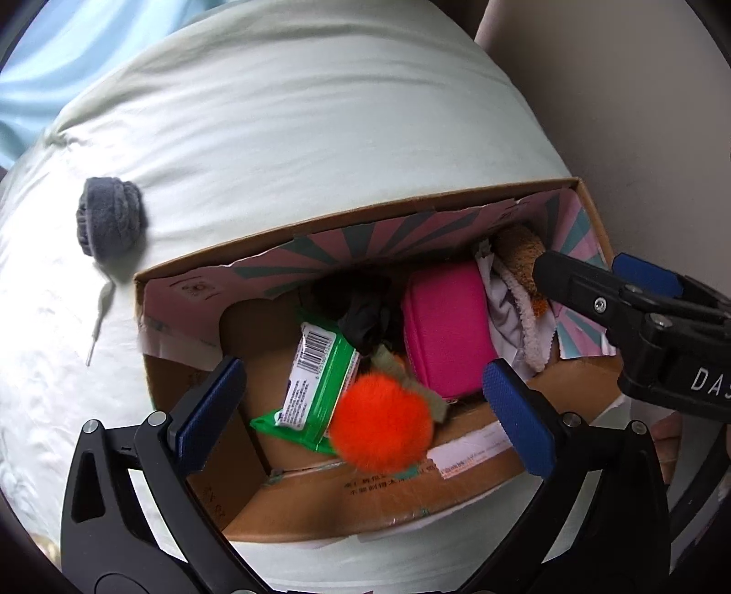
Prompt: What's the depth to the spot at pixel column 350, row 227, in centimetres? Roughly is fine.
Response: 14 centimeters

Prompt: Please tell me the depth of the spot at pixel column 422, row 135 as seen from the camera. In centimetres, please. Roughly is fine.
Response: 26 centimeters

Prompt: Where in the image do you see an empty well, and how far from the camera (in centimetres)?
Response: Empty well not visible

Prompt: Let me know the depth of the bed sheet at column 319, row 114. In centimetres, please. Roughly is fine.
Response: 26 centimeters

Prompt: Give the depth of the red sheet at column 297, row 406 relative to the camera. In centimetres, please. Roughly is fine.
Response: Not in this picture

